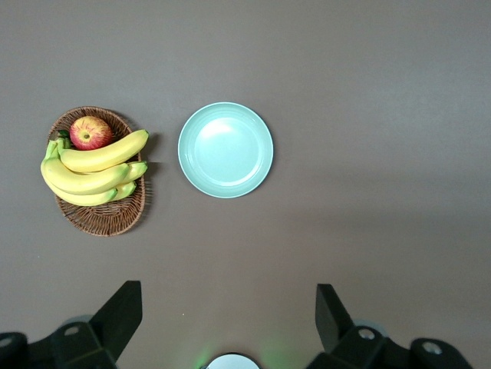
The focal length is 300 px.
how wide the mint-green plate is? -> To fit around the mint-green plate, the fingers should spread 7.7 in.
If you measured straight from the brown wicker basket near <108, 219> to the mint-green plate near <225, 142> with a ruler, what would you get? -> The Euclidean distance from the brown wicker basket near <108, 219> to the mint-green plate near <225, 142> measures 12.5 in.
